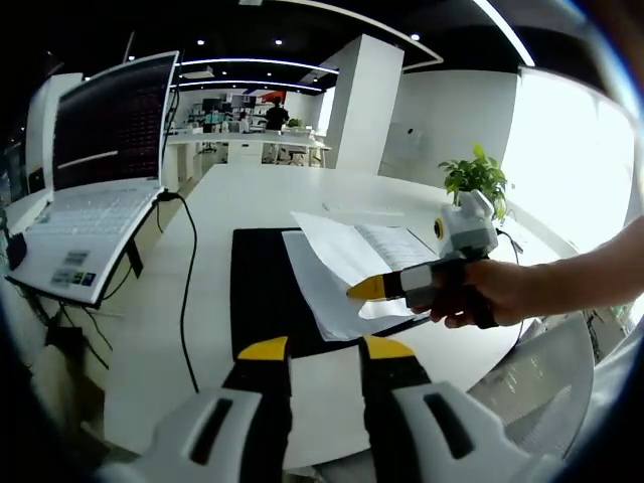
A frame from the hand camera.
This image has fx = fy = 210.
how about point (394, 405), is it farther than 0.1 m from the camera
No.
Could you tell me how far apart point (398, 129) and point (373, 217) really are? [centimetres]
341.1 cm.
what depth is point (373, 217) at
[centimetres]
65.0 cm.
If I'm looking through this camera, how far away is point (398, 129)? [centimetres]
322.2 cm.
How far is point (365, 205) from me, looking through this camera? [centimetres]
73.7 cm.
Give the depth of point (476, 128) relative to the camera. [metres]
1.974 m.
